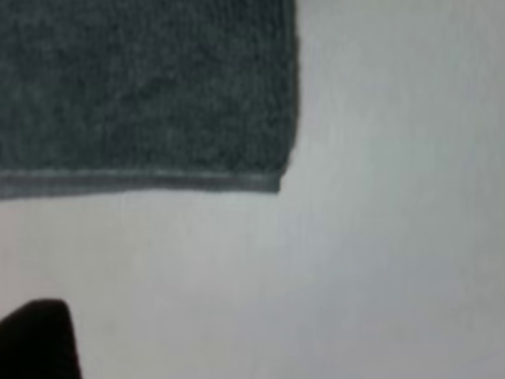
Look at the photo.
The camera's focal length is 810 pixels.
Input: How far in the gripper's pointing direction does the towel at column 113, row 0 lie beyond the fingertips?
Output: Around 8.3 cm forward.
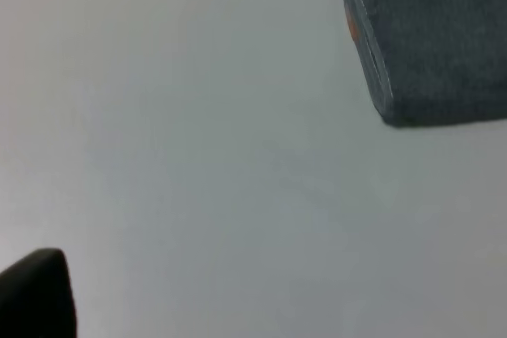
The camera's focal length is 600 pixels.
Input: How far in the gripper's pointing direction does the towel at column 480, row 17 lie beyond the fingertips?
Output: Around 31.5 cm forward.
